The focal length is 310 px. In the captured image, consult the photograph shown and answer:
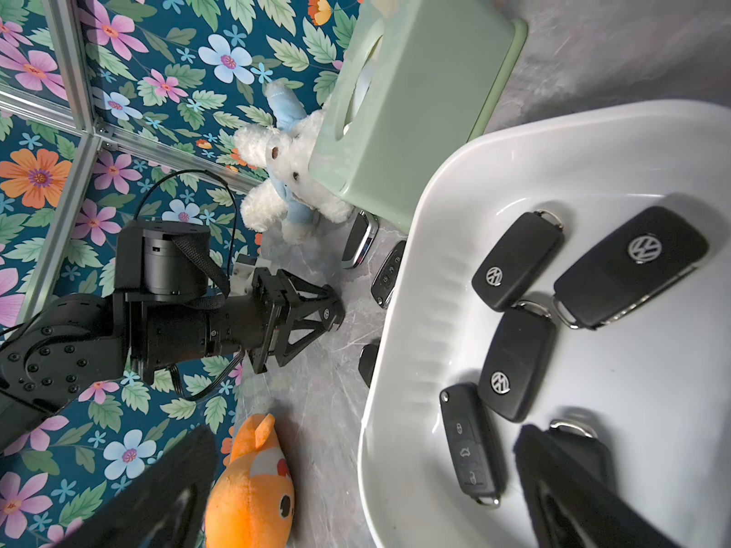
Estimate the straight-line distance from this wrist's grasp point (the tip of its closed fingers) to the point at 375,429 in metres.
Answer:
0.136

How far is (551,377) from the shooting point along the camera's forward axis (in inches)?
7.53

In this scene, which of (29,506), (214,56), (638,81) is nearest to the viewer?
(638,81)

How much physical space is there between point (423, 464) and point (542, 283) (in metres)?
0.151

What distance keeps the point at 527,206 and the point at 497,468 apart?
16.2cm

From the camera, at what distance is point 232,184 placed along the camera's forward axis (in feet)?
2.588

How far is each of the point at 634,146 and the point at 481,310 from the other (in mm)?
128

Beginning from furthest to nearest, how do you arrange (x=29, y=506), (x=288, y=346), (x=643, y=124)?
1. (x=29, y=506)
2. (x=288, y=346)
3. (x=643, y=124)

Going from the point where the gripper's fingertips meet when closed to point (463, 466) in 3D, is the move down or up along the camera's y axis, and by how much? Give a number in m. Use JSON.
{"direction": "down", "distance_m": 0.068}

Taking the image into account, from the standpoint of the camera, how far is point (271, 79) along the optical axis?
511 mm

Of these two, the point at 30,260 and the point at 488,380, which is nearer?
the point at 488,380

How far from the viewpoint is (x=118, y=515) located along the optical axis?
6.0 cm

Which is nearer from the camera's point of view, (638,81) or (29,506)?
(638,81)

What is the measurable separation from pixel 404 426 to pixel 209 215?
2.413 feet

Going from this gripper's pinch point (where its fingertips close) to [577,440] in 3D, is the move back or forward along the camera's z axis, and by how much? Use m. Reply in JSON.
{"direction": "forward", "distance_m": 0.065}

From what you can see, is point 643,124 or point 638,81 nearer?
point 643,124

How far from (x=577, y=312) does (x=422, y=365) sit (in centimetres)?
10.4

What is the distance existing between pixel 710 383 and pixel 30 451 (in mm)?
912

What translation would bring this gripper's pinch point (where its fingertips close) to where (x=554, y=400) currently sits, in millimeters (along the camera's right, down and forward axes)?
(114, 21, 91)

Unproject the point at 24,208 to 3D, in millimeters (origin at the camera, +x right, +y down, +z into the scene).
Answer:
(-683, -123, 586)

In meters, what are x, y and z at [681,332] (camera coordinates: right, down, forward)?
(0.148, 0.026, 0.150)

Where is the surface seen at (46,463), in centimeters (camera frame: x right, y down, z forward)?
(-60.2, 33.3, 56.2)

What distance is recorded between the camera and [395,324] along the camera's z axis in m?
0.218

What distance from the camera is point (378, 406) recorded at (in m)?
0.220

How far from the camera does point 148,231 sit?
8.93 inches

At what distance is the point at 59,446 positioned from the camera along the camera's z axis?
0.573 m

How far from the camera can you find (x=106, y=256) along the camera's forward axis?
64.3 cm
